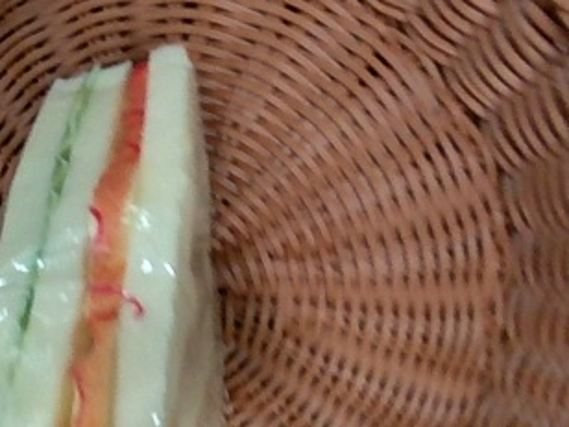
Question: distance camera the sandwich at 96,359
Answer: 6.4 in

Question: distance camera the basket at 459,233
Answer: 9.4 in

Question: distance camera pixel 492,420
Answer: 9.3 in

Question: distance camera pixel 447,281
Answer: 9.5 in

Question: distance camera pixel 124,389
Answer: 6.3 in

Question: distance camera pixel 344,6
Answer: 9.3 in

